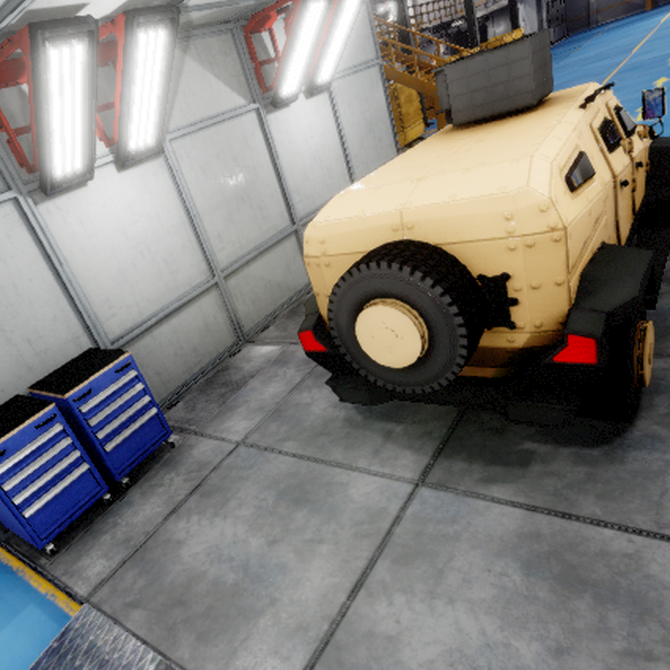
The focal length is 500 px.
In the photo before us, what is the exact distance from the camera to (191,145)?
667 centimetres

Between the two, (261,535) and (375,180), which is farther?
(375,180)

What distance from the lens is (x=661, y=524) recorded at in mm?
3181

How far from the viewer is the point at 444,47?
120 feet

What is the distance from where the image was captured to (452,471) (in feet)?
13.1

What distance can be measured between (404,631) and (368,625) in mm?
223

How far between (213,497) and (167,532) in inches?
19.5

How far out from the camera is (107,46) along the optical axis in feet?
17.9

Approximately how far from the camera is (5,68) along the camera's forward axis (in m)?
4.60

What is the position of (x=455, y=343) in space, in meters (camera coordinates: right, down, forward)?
(0.72, 0.07, 3.21)

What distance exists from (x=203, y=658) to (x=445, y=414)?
9.20 feet

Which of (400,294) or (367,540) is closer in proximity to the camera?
(400,294)

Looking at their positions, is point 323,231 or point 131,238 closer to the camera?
point 323,231

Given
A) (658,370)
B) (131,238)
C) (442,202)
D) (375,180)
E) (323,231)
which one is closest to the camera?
(442,202)

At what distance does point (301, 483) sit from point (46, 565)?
8.00 ft

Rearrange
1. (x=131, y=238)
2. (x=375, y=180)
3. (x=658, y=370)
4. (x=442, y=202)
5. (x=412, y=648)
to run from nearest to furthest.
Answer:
(x=412, y=648) < (x=442, y=202) < (x=375, y=180) < (x=658, y=370) < (x=131, y=238)

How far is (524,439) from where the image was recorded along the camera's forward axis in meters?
4.13

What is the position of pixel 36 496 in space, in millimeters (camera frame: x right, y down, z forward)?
(-2668, 1444, 4149)

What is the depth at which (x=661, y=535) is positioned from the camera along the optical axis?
312 centimetres

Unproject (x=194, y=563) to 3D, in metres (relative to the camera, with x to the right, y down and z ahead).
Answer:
(-1.12, 1.82, 3.77)

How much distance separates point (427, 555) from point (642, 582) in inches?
46.5

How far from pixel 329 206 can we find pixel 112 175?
3.19m

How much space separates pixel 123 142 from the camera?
18.0 ft
